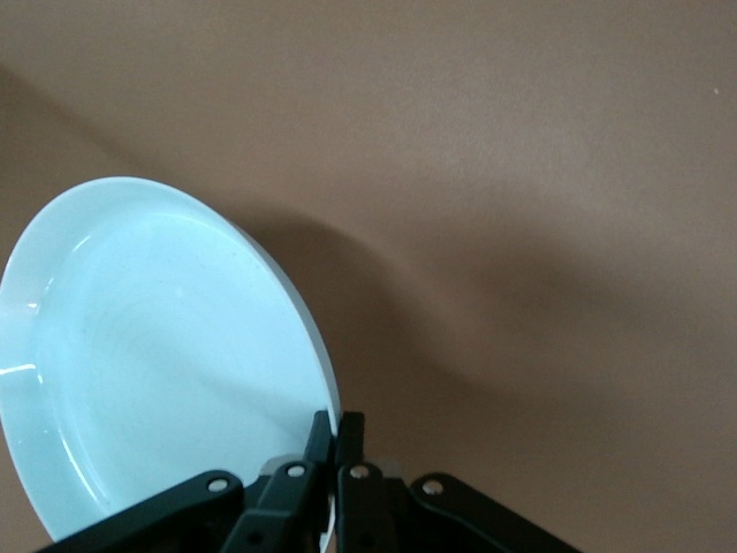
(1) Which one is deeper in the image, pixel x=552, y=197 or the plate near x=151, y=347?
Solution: pixel x=552, y=197
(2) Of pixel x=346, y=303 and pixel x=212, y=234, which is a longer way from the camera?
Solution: pixel x=346, y=303
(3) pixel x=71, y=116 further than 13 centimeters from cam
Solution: yes
